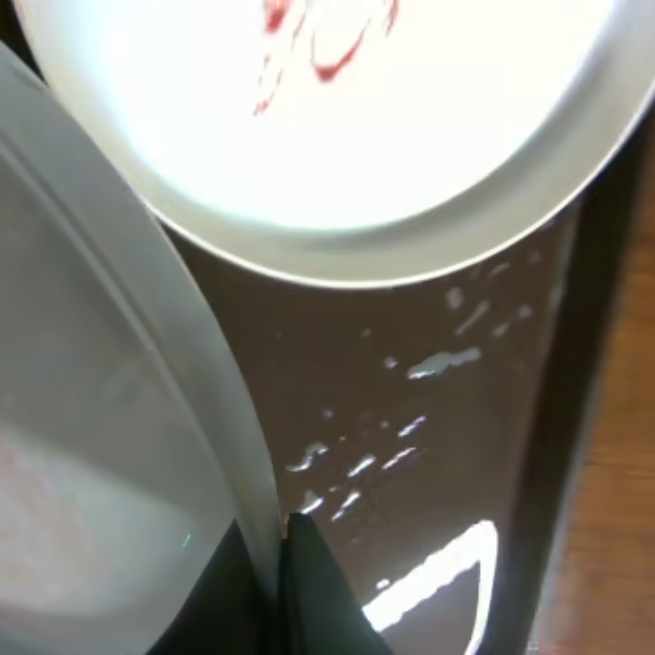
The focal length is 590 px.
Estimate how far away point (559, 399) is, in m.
0.218
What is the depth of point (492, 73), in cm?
19.0
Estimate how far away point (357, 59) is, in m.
0.181
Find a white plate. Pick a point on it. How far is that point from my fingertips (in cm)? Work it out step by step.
Where the fingertips would meet: pixel (269, 542), depth ≈ 9.5 cm
White plate: pixel (492, 128), depth ≈ 19.3 cm
Ahead = object depth - fingertip depth = 19.3 - 9.5 = 9.8 cm
Right of the fingertips ≈ 7.3 cm
Down from the fingertips ≈ -9.9 cm
Total distance = √(ahead² + right² + down²) = √(9.8² + 7.3² + (-9.9)²) = 15.7 cm
